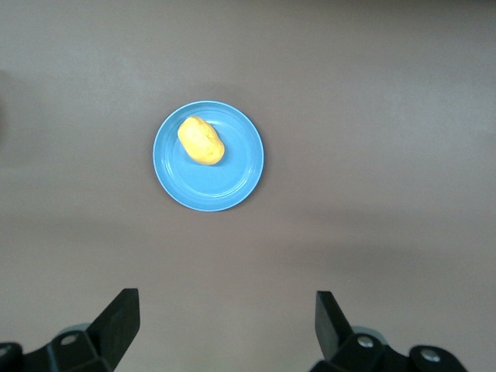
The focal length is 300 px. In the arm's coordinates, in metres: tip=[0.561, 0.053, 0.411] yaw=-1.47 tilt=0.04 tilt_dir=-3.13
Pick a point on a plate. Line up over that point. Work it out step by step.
Plate: at (232, 179)
Spot straight below the gripper: (242, 186)
Error right in the image ~ -0.019 m
Error up in the image ~ 0.014 m
Image right, in the arm's axes = (cos(yaw), sin(yaw)) = (cos(-1.47), sin(-1.47)) = (0.101, -0.995)
Image up, in the arm's axes = (-sin(yaw), cos(yaw)) = (0.995, 0.101)
Move = error right * image right + error up * image up = -0.019 * (0.101, -0.995) + 0.014 * (0.995, 0.101) = (0.012, 0.020) m
Target = tip + move = (0.561, 0.053) + (0.012, 0.020) = (0.573, 0.073) m
Length of the move = sqrt(0.012**2 + 0.020**2) = 0.023 m
Lined up before the move (within 0.02 m)? 0.023 >= 0.02, so no
